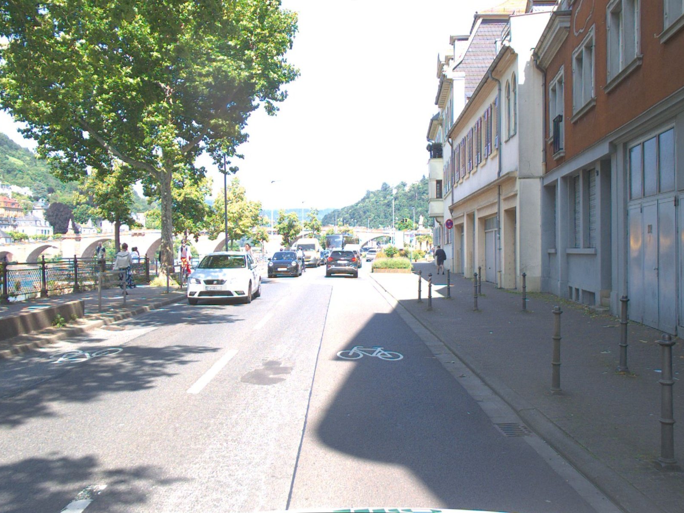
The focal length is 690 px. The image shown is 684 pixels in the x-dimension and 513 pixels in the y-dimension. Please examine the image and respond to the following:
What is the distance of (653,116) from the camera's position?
11822 mm

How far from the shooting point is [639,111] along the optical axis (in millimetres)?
12410

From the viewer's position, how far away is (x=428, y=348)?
10768 millimetres

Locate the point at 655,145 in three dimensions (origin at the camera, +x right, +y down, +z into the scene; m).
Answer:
(5.56, -1.87, 12.14)

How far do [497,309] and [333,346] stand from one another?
259 inches

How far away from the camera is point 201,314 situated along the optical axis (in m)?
16.1

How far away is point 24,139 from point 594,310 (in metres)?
24.6

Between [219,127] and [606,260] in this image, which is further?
[219,127]

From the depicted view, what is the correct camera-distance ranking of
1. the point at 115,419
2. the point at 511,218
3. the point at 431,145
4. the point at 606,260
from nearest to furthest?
1. the point at 115,419
2. the point at 606,260
3. the point at 511,218
4. the point at 431,145

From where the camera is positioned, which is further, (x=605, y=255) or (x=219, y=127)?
(x=219, y=127)

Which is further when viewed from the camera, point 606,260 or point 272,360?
point 606,260

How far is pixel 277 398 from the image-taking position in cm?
715

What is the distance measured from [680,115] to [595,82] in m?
5.36

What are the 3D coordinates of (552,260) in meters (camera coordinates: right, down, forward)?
(6.70, 0.13, 21.81)

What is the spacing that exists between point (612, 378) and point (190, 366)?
5166 mm

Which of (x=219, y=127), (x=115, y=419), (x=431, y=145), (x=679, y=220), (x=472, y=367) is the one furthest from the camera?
(x=431, y=145)

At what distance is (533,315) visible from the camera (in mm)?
14539

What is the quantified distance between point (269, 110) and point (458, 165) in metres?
15.0

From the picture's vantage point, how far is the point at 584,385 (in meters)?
7.41

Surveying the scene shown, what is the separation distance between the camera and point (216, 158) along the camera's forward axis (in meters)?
30.7

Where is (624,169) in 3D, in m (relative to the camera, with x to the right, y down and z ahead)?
(5.80, -1.71, 14.09)

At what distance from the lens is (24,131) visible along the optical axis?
29.5 metres

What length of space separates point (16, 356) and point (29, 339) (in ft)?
4.14
